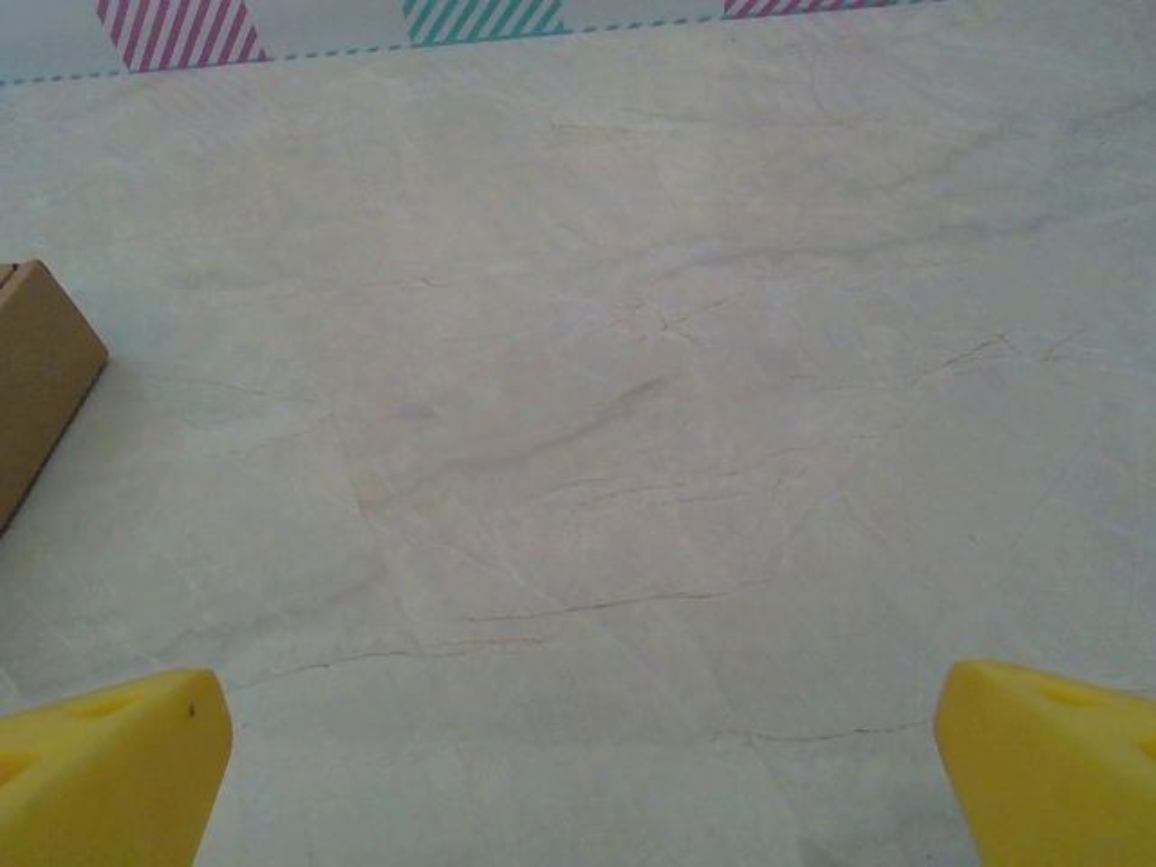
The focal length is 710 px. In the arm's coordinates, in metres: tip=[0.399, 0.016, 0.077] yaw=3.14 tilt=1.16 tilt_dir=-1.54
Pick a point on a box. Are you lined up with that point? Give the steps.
Box: at (55, 356)
Going straight down, the gripper lands at: (607, 817)
Gap right in the image ≈ -0.166 m
Gap up in the image ≈ 0.129 m
Image right, in the arm's axes = (cos(yaw), sin(yaw)) = (cos(3.14), sin(3.14)) = (-1.000, 0.002)
Image up, in the arm's axes = (-sin(yaw), cos(yaw)) = (-0.002, -1.000)
Move = gap right × image right + gap up × image up = -0.166 × (-1.000, 0.002) + 0.129 × (-0.002, -1.000) = (0.166, -0.129) m
Goal = tip + move = (0.399, 0.016) + (0.166, -0.129) = (0.565, -0.113) m
Distance to move = √(0.166² + (-0.129)²) = 0.210 m
Lined up (within 0.02 m)? 0.210 ≥ 0.02, so no
